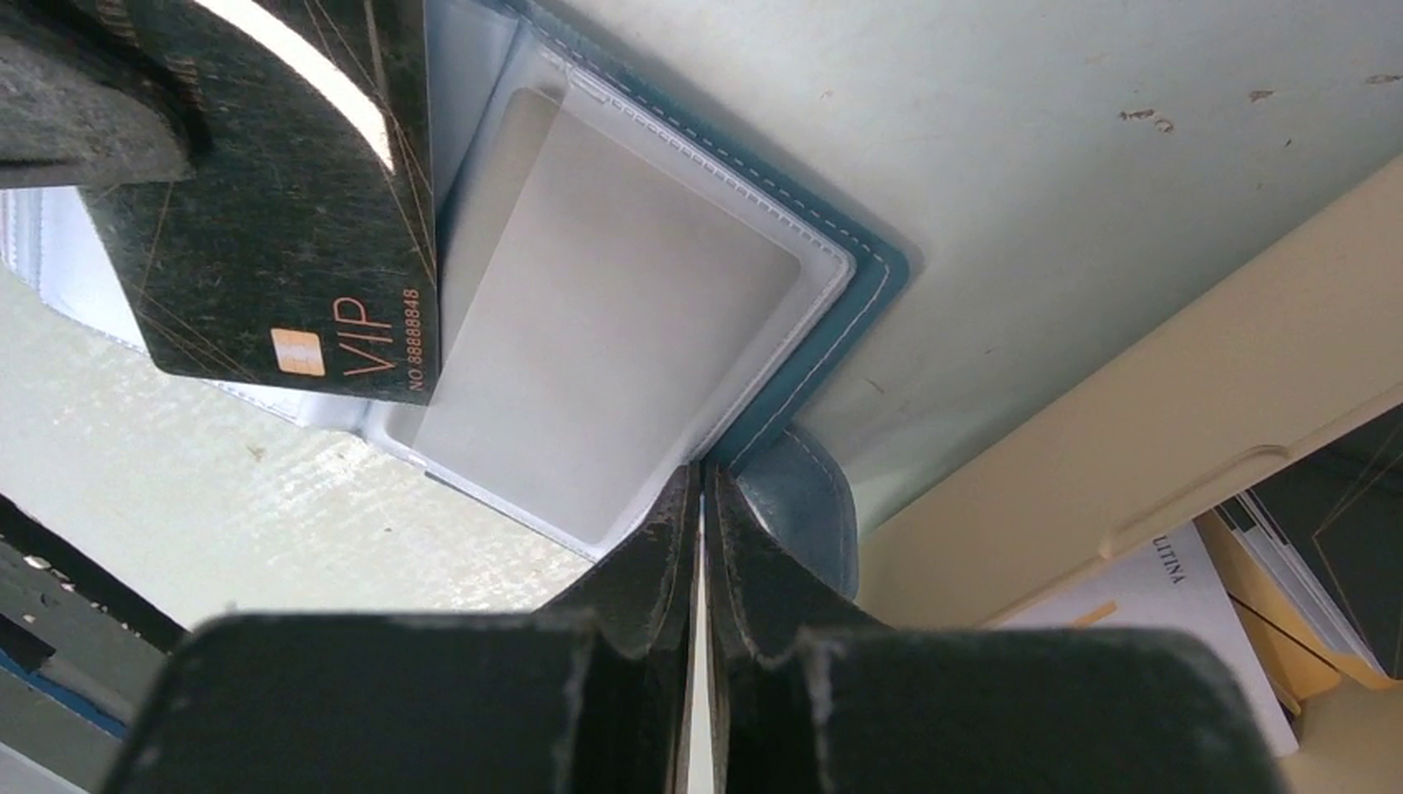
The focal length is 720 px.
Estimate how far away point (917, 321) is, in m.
0.130
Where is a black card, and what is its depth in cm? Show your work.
Position in the image: (270, 252)
Edge pixels: (90, 208), (431, 194)
Apparent span = √((431 − 90)² + (208 − 194)²) = 341 px
True span ≈ 5.6 cm
Depth = focal length × true span / apparent span = 720 × 5.6 / 341 = 11.8 cm
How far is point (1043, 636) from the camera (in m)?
0.033
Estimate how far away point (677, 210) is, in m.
0.117
